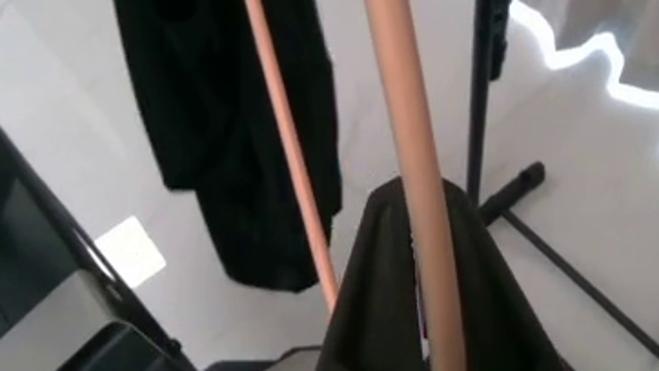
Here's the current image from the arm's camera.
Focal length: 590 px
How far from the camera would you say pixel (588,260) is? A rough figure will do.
110 centimetres
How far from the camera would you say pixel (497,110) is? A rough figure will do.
129 centimetres
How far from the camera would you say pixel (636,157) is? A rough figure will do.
117 centimetres
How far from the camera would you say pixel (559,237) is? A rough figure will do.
114 centimetres
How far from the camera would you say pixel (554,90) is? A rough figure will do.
128 centimetres
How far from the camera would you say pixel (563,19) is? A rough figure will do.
120 centimetres
